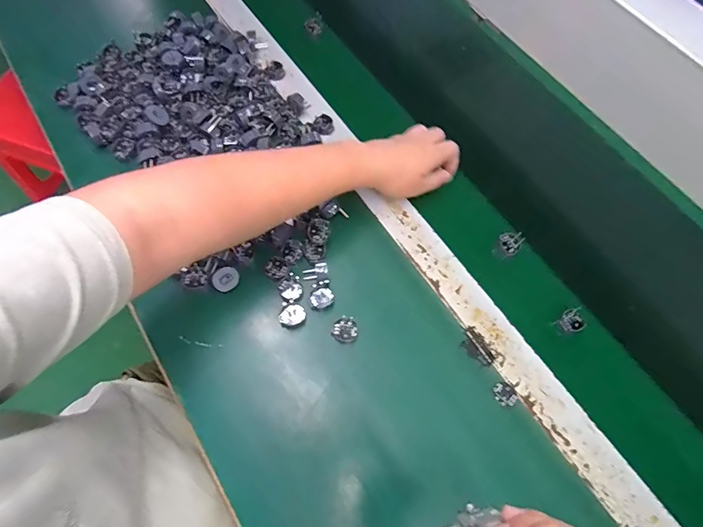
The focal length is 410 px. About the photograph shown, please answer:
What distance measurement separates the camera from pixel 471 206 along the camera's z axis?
536 mm

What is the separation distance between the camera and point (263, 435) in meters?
0.410

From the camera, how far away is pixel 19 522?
0.200m

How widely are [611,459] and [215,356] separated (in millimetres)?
419

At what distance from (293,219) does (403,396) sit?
242 millimetres

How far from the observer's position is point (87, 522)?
0.248m

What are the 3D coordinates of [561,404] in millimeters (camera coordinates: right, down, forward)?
(222, 148, 435)

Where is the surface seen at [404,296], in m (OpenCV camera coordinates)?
(0.062, 0.038, 0.472)

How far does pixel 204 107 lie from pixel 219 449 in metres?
0.423

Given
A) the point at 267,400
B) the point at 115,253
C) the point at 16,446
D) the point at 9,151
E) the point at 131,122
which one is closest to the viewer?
the point at 16,446

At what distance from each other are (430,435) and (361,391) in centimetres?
8.3

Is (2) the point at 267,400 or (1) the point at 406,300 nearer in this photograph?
(2) the point at 267,400

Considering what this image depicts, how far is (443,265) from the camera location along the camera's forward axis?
49.0 centimetres

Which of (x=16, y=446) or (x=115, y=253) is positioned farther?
(x=115, y=253)

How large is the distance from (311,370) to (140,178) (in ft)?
0.812

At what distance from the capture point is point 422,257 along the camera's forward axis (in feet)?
1.614

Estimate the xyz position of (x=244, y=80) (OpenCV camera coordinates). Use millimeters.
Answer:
(-147, -250, 552)

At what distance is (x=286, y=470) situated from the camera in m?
0.400

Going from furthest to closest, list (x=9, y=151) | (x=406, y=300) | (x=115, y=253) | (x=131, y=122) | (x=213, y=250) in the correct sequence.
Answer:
1. (x=9, y=151)
2. (x=131, y=122)
3. (x=406, y=300)
4. (x=213, y=250)
5. (x=115, y=253)

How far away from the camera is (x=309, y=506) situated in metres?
0.389

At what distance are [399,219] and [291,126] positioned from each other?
0.191 metres

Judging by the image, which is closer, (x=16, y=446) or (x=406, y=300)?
(x=16, y=446)

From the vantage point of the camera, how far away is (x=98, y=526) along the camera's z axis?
10.07 inches
